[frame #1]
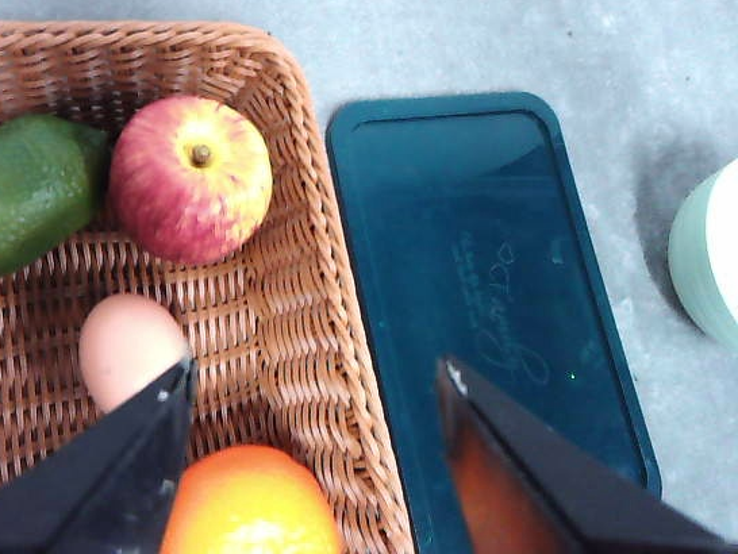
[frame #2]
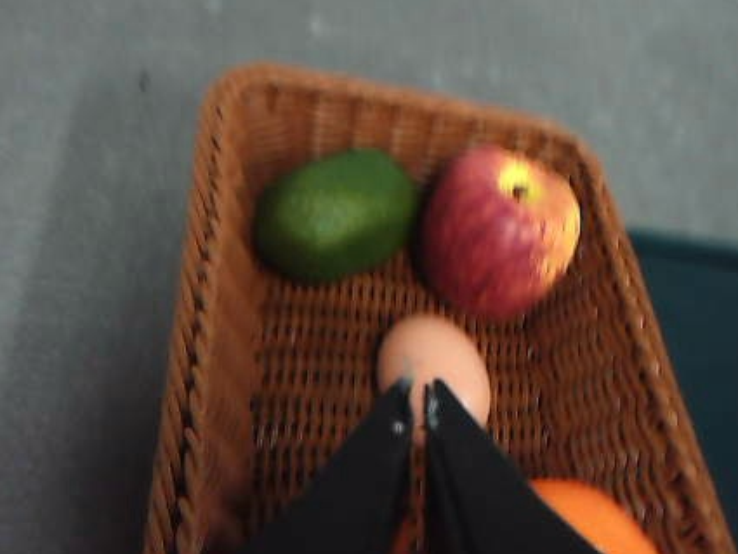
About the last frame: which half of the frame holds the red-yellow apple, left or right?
Right
